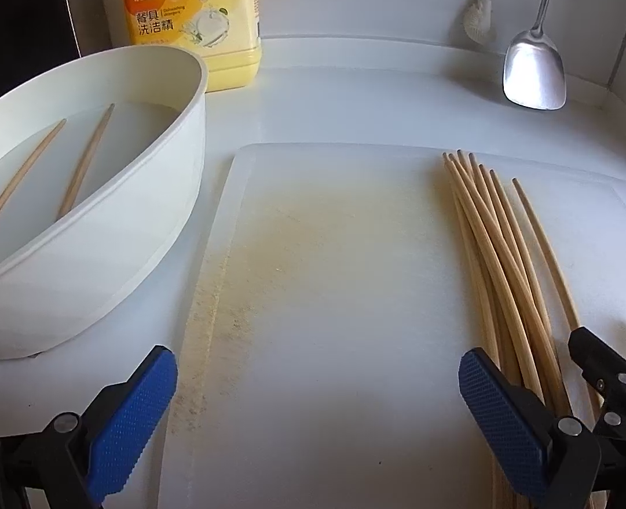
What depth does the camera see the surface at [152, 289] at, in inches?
Approximately 7.1 in.

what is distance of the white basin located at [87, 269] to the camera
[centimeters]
Approximately 13.1 cm.

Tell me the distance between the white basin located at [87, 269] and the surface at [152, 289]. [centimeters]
Approximately 5.2 cm.

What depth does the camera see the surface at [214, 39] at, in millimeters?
Approximately 292 mm.

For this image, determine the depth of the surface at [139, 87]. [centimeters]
Approximately 27.2 cm.

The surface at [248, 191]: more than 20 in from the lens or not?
No.

